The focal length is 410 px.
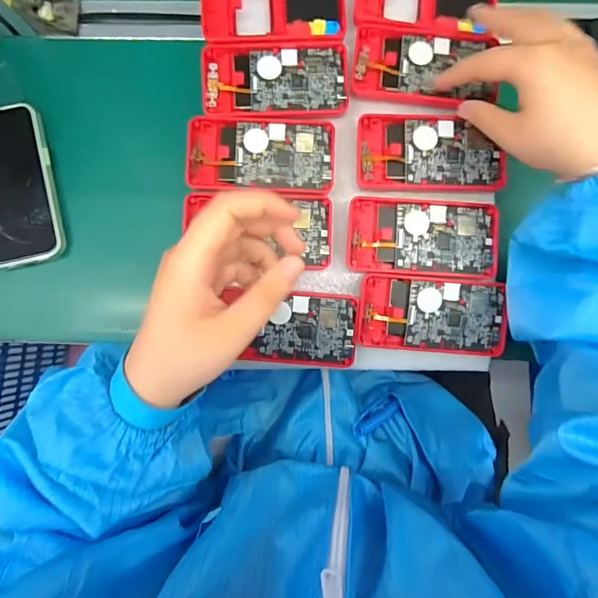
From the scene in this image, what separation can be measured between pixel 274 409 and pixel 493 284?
0.877 ft

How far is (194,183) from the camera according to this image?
34.3 cm

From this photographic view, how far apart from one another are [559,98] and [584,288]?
0.397 ft

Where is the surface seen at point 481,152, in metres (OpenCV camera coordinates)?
(0.152, -0.122, 0.345)

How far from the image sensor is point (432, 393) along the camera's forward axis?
0.48m

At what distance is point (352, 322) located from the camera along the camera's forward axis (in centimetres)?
34.3

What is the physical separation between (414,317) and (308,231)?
11.3 cm

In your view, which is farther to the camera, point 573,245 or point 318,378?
point 318,378

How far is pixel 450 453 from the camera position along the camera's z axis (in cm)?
44.8

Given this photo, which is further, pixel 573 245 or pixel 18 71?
pixel 18 71

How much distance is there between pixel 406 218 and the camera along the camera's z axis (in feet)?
1.12

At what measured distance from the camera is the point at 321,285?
35.1 centimetres

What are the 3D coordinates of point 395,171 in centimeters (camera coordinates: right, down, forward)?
(8.1, -10.7, 34.6)

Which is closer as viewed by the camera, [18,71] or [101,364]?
[101,364]

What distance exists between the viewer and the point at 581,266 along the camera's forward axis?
0.846ft

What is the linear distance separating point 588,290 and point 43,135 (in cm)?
47.3

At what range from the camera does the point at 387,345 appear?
349 millimetres

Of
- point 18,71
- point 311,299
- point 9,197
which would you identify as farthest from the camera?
point 9,197

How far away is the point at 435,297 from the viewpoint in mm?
340

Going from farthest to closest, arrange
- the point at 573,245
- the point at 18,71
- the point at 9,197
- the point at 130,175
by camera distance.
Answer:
the point at 9,197
the point at 130,175
the point at 18,71
the point at 573,245

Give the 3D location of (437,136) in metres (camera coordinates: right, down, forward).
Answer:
(0.116, -0.135, 0.344)

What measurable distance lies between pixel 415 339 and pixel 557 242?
12.7 centimetres

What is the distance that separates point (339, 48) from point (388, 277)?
0.658 ft
